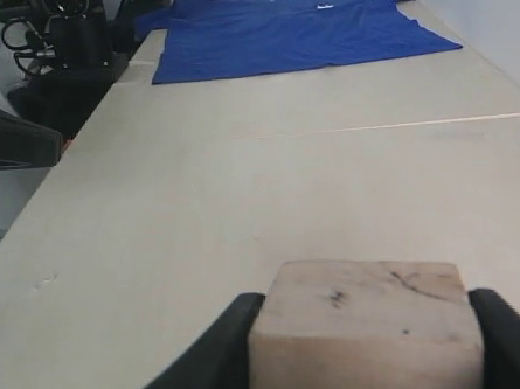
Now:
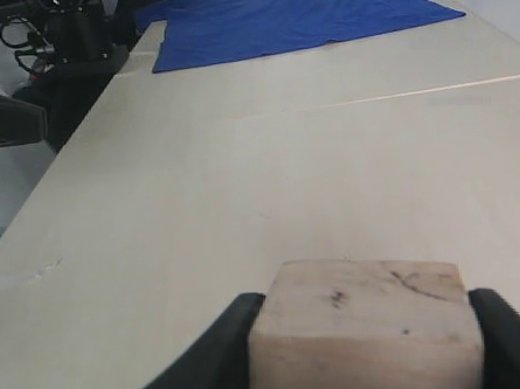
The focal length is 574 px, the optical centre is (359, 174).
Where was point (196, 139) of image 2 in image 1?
[195, 157]
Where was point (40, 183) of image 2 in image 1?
[37, 193]
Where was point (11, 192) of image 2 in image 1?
[5, 197]
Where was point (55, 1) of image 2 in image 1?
[60, 7]
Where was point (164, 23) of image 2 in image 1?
[164, 33]
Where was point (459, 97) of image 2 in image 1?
[454, 132]
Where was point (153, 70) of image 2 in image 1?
[152, 82]
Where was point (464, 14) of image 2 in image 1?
[461, 47]
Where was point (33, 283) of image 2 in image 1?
[29, 296]
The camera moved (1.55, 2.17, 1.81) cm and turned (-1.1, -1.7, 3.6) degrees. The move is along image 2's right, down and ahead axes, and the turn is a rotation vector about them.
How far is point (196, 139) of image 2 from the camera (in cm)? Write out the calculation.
In image 1: (195, 157)
Lens distortion: small
Corrected for the turn = (195, 157) rotated by (1.1, 1.7, -3.6) degrees = (212, 156)
Parallax in y = 156 - 139 = 17 px
Pixels from centre = 156 - 174 = -18 px
Depth = (focal length * move down - pixels from centre * move ahead) / parallax = (574 * 2.17 - (-18) * 1.81) / 17 = (1245.58 - (-32.58)) / 17 = 1278.16 / 17 = 75.2 cm
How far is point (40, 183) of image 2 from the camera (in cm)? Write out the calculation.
In image 1: (37, 193)
Lens distortion: small
Corrected for the turn = (37, 193) rotated by (1.1, 1.7, -3.6) degrees = (61, 201)
Parallax in x = 61 - 40 = 21 px
Pixels from centre = 61 - 359 = -298 px
Depth = (focal length * move right - pixels from centre * move ahead) / parallax = (574 * 1.55 - (-298) * 1.81) / 21 = (889.7 - (-539.38)) / 21 = 1429.08 / 21 = 68.1 cm
